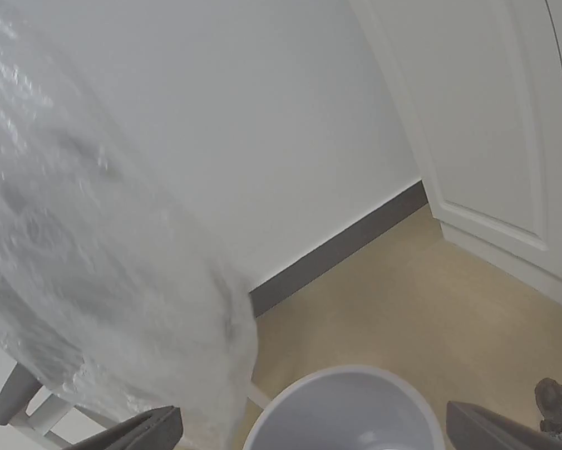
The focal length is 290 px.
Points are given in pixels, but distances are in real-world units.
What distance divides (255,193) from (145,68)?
0.436 m

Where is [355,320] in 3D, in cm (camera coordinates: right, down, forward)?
(18.7, 23.8, 68.3)

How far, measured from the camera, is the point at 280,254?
88.1cm

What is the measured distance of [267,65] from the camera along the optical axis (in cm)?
71.8

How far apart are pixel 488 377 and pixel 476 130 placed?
435 mm

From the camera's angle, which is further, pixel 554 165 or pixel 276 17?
pixel 276 17

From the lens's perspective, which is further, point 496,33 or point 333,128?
point 333,128

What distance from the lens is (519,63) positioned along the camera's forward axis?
277 millimetres

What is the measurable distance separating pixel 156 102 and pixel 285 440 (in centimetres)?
76.6

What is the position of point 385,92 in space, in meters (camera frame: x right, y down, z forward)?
(0.304, -0.402, 0.801)

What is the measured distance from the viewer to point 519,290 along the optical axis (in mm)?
481

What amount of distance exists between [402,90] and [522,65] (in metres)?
0.288

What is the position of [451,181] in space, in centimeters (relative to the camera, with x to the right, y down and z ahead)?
(36.7, -10.4, 56.6)

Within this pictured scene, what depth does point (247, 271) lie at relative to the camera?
34.33 inches

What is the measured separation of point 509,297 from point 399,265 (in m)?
0.315

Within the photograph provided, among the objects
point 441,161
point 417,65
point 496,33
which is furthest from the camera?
point 441,161

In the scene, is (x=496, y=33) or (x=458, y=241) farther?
(x=458, y=241)

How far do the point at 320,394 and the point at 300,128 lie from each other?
664mm

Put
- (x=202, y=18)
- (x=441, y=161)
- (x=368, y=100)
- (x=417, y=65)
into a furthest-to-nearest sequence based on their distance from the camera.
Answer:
(x=368, y=100), (x=202, y=18), (x=441, y=161), (x=417, y=65)

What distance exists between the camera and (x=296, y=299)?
888 millimetres

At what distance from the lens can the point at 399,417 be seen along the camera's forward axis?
11.75 inches

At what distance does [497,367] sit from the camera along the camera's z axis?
386mm

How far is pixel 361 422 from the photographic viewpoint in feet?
1.127
